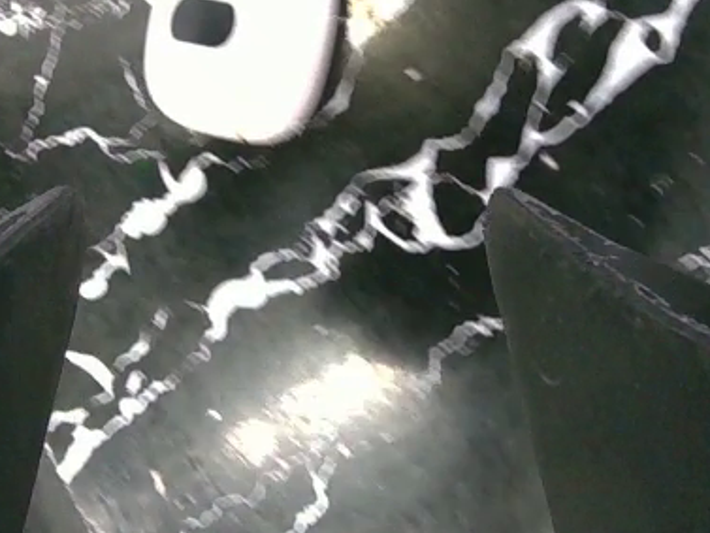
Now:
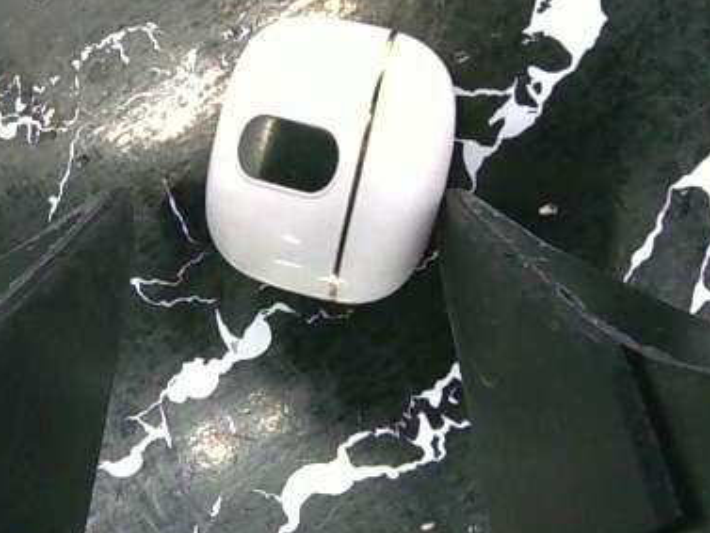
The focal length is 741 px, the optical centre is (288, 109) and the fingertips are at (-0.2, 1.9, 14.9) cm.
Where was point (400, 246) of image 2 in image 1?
[293, 95]
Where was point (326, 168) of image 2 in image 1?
[225, 29]
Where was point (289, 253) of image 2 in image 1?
[204, 100]
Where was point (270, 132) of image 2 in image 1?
[189, 6]
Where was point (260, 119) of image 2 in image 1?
[186, 0]
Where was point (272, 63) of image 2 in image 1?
out of view
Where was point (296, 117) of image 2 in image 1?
out of view
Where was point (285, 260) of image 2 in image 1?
[204, 108]
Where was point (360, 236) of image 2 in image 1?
[255, 83]
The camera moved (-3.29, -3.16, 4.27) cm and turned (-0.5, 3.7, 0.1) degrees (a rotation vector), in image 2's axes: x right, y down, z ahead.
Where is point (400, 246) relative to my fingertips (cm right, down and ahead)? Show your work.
Same point in image 1: (293, 95)
Lens distortion: small
With the camera's turn undone = (293, 95) rotated by (0.5, -3.7, -0.1) degrees = (245, 89)
Disparity in y = 89 − 246 = -157 px
Pixels from centre = 89 − 109 = -20 px
Depth = (focal length × move down − pixels from centre × move ahead) ÷ disparity = (741 × (-3.16) − (-20) × 4.27) ÷ (-157) = (-2341.56 − (-85.4)) ÷ (-157) = -2256.16 ÷ (-157) = 14.4 cm
Right of the camera = (x − centre x) × depth ÷ focal length = (400 − 288) × 14.4 ÷ 741 = 2.2 cm
Down from the camera = (y − centre y) × depth ÷ focal length = (246 − 109) × 14.4 ÷ 741 = 2.7 cm
Offset = (right, down, depth) − fingertips = (2.2, 2.7, 14.4) − (-0.2, 1.9, 14.9) = (2.4, 0.8, -0.5) cm
Would closing now pinch that exact spot? maybe
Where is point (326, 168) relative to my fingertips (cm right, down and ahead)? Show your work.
Same point in image 1: (225, 29)
Lens distortion: small
With the camera's turn undone = (225, 29) rotated by (0.5, -3.7, -0.1) degrees = (176, 22)
Disparity in x = 176 − 326 = -150 px
Pixels from centre = 176 − 288 = -112 px
Depth = (focal length × move right − pixels from centre × move ahead) ÷ disparity = (741 × (-3.29) − (-112) × 4.27) ÷ (-150) = (-2437.89 − (-478.24)) ÷ (-150) = -1959.65 ÷ (-150) = 13.1 cm
Right of the camera = (x − centre x) × depth ÷ focal length = (326 − 288) × 13.1 ÷ 741 = 0.7 cm
Down from the camera = (y − centre y) × depth ÷ focal length = (168 − 109) × 13.1 ÷ 741 = 1.0 cm
Offset = (right, down, depth) − fingertips = (0.7, 1.0, 13.1) − (-0.2, 1.9, 14.9) = (0.9, -0.9, -1.8) cm
Would closing now pinch that exact spot? no
